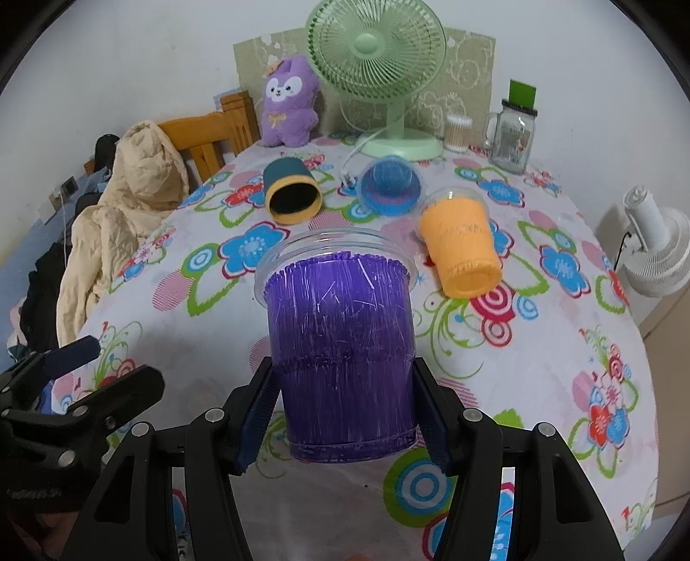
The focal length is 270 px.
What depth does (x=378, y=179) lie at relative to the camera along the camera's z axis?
11.67 inches

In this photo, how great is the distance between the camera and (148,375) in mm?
92

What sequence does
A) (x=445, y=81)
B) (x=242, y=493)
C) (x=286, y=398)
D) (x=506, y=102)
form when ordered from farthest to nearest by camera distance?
(x=445, y=81) → (x=506, y=102) → (x=242, y=493) → (x=286, y=398)

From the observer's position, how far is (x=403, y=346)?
0.310 ft

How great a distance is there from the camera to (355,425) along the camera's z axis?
80 mm

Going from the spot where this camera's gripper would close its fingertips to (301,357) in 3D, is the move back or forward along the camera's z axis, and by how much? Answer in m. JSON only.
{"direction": "back", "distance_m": 0.043}

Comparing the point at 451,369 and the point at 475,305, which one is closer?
the point at 451,369

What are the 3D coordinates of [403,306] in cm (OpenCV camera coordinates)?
(2.3, 0.4, 9.9)

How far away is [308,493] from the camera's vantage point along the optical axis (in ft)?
0.435

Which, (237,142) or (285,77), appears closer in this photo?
(285,77)

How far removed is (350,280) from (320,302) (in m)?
0.012

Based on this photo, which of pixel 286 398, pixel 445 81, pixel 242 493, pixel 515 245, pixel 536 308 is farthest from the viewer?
pixel 445 81

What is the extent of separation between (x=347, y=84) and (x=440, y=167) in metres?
0.210

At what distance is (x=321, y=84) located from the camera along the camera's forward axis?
0.461 metres

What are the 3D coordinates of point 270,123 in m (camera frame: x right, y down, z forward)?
(-0.157, -0.370, 0.471)

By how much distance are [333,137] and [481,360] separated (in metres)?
0.552

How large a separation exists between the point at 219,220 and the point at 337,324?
1.059ft

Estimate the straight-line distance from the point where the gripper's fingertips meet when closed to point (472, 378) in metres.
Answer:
0.107

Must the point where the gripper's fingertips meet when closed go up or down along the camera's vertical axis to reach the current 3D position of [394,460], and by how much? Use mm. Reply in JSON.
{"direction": "down", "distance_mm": 69}

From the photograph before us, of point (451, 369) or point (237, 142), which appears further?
point (237, 142)

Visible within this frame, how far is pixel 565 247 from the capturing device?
0.258 metres

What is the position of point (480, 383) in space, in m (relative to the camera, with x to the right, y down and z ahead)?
(0.102, 0.065, 0.170)

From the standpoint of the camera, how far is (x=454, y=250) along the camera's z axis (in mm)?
193

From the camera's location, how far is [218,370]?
0.192 m

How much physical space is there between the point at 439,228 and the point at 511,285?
9.9 centimetres

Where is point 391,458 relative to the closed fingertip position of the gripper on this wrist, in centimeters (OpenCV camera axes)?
(3.0, 6.7, 1.5)

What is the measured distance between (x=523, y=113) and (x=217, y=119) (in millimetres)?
691
